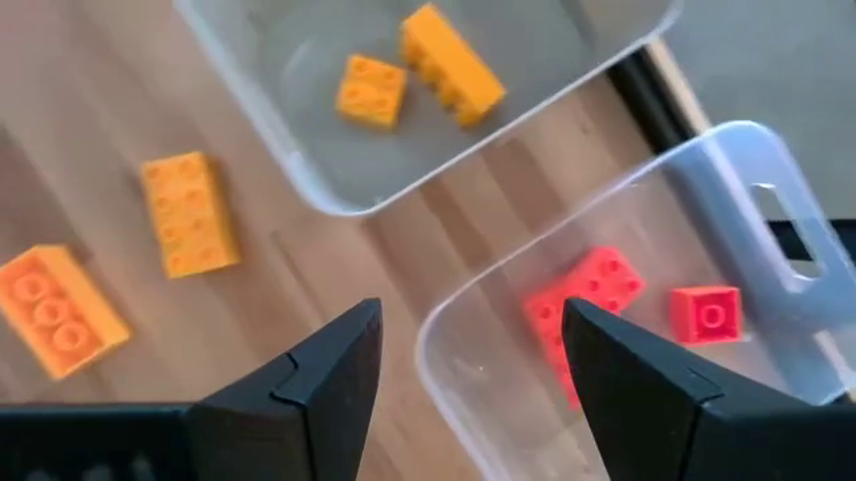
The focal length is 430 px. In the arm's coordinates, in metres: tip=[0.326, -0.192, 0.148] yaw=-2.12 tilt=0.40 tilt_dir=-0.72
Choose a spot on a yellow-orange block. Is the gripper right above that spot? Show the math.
Yellow-orange block: at (63, 319)
Going straight down, the gripper lands at: (434, 280)
Gap right in the picture ~ -0.199 m
Gap up in the picture ~ -0.020 m
Picture right, in the arm's axes = (cos(yaw), sin(yaw)) = (cos(-2.12), sin(-2.12)) = (-0.522, -0.853)
Picture up, in the arm's axes = (-sin(yaw), cos(yaw)) = (0.853, -0.522)
Move = gap right * picture right + gap up * picture up = -0.199 * (-0.522, -0.853) + (-0.020) * (0.853, -0.522) = (0.087, 0.180) m
Target = tip + move = (0.326, -0.192) + (0.087, 0.180) = (0.413, -0.012) m
Distance to move = sqrt(0.087**2 + 0.180**2) = 0.200 m
Lined up (within 0.02 m)? 0.200 >= 0.02, so no
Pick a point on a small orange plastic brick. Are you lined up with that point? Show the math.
Small orange plastic brick: at (372, 86)
Going straight down, the gripper lands at: (434, 280)
Gap right in the picture ~ -0.037 m
Gap up in the picture ~ 0.109 m
Picture right, in the arm's axes = (cos(yaw), sin(yaw)) = (cos(-2.12), sin(-2.12)) = (-0.522, -0.853)
Picture up, in the arm's axes = (-sin(yaw), cos(yaw)) = (0.853, -0.522)
Move = gap right * picture right + gap up * picture up = -0.037 * (-0.522, -0.853) + 0.109 * (0.853, -0.522) = (0.112, -0.025) m
Target = tip + move = (0.326, -0.192) + (0.112, -0.025) = (0.438, -0.217) m
Distance to move = sqrt(0.112**2 + (-0.025)**2) = 0.115 m
Lined up (within 0.02 m)? 0.115 >= 0.02, so no
